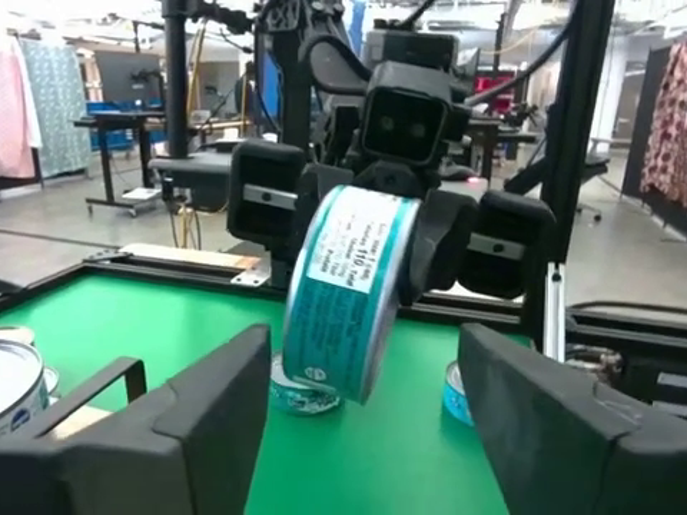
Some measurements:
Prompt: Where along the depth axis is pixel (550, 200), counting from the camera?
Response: 22.1 inches

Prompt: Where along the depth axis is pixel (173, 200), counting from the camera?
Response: 46.3 inches

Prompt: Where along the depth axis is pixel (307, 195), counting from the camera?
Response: 9.9 inches

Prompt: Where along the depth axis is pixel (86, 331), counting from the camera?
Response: 23.1 inches

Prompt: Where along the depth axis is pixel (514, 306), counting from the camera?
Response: 25.7 inches

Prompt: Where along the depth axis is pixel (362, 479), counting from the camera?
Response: 14.7 inches

